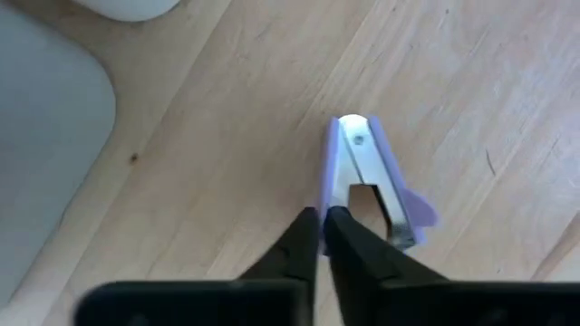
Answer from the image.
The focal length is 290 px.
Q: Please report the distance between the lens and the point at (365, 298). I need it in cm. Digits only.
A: 6.6
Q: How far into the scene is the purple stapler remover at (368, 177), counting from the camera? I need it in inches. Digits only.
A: 4.5
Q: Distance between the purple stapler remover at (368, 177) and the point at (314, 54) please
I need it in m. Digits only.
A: 0.053
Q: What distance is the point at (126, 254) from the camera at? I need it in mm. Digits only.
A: 117
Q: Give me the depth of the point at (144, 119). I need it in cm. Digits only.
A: 11.1
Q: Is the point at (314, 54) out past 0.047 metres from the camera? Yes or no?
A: yes
